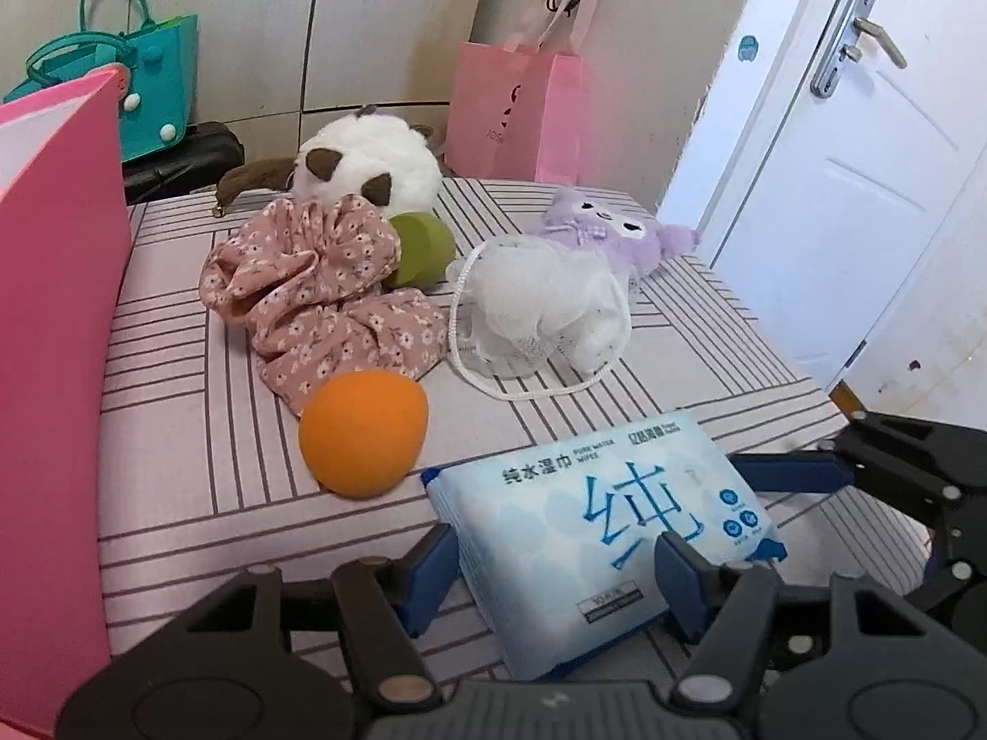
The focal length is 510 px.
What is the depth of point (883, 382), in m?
1.291
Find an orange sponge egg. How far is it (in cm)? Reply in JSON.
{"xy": [363, 431], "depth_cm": 15.0}
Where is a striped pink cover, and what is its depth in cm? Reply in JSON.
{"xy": [192, 493], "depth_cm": 14.6}
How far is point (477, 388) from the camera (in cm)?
22.0
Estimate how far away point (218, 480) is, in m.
0.154
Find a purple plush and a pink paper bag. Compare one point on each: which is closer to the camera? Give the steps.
Purple plush: at (602, 226), depth ≈ 28.3 cm
Pink paper bag: at (514, 110), depth ≈ 68.4 cm
Compare the depths: 28.3 < 68.4
Answer: purple plush
